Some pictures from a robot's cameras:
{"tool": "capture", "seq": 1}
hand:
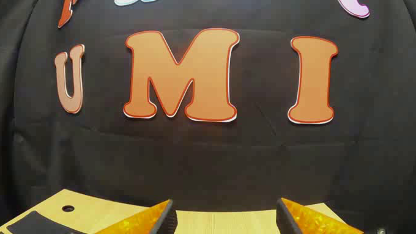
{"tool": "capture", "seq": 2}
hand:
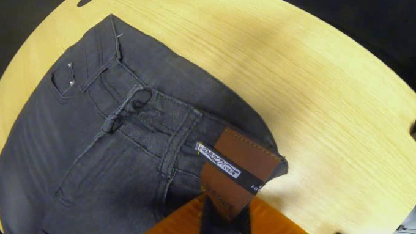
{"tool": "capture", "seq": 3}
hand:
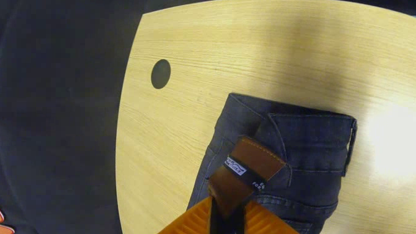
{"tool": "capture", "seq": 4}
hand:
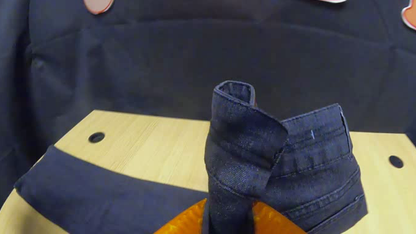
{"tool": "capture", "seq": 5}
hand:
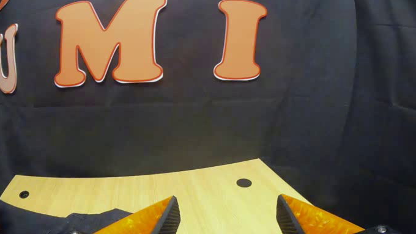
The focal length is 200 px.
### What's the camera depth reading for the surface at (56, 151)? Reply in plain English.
In camera coordinates, the surface at (56, 151) has a depth of 56.2 centimeters.

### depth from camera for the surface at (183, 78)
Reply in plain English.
The estimated depth of the surface at (183, 78) from the camera is 58.1 centimeters.

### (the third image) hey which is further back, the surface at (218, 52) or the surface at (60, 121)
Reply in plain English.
Of the pair the surface at (218, 52) and the surface at (60, 121), the one farther out is the surface at (60, 121).

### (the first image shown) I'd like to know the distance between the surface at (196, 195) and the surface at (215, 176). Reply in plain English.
The direct distance between the surface at (196, 195) and the surface at (215, 176) works out to 11.1 centimeters.

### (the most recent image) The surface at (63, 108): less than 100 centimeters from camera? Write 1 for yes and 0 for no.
1

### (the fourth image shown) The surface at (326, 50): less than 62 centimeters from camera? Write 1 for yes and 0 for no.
1

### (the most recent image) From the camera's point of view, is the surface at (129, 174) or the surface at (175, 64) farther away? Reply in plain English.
Between the surface at (175, 64) and the surface at (129, 174), the greater distance from the camera belongs to the surface at (129, 174).

